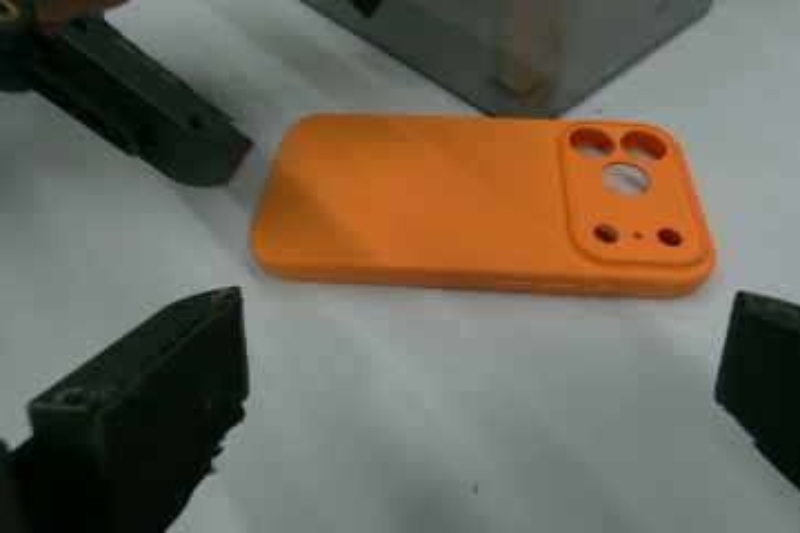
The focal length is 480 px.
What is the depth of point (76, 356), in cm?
14.7
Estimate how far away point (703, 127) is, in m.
0.200
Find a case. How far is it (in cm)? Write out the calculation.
Location: (452, 209)
Edge pixels: (262, 193), (700, 212)
Span in pixels = sqrt((700 - 262)^2 + (212 - 193)^2) = 438 px
True span: about 14.8 cm
Distance = focal length * true span / span in pixels = 480 * 14.8 / 438 = 16.2 cm
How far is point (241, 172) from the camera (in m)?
0.191
